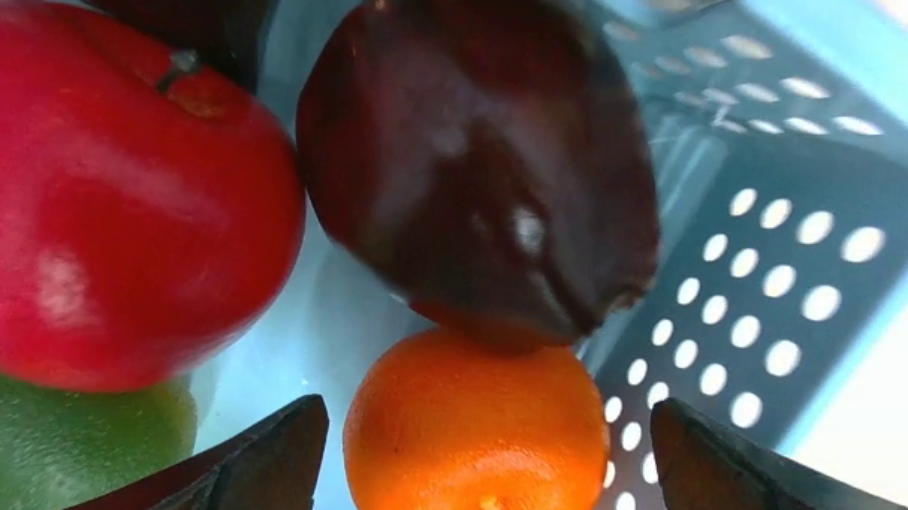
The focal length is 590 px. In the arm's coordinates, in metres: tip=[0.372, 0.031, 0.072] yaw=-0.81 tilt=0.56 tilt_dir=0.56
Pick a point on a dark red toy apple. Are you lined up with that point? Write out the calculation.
Dark red toy apple: pixel (154, 202)
Where the gripper would land: (490, 414)
Error right in the image ≈ -0.063 m
Error up in the image ≈ 0.057 m
Image right, in the arm's axes = (cos(yaw), sin(yaw)) = (cos(-0.81), sin(-0.81)) = (0.689, -0.724)
Image up, in the arm's axes = (-sin(yaw), cos(yaw)) = (0.724, 0.689)
Move = error right × image right + error up × image up = -0.063 × (0.689, -0.724) + 0.057 × (0.724, 0.689) = (-0.002, 0.085) m
Target = tip + move = (0.372, 0.031) + (-0.002, 0.085) = (0.370, 0.116) m
Distance to move = √((-0.002)² + 0.085²) = 0.085 m
Lined up (within 0.02 m)? 0.085 ≥ 0.02, so no
